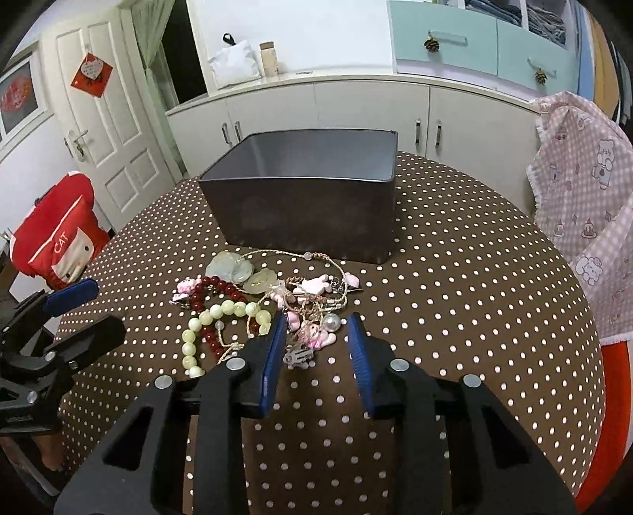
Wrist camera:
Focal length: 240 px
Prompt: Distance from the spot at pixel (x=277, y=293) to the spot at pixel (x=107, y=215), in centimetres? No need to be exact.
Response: 186 cm

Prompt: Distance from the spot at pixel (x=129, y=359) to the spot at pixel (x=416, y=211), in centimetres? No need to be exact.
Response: 28 cm

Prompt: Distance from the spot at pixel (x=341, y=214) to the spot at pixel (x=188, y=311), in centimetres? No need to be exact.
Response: 13 cm

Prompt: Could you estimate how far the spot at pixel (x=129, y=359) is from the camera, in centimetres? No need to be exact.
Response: 14 cm

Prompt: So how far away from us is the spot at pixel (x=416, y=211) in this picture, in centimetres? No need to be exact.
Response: 21 cm

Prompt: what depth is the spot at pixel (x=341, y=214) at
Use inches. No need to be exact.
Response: 6 in

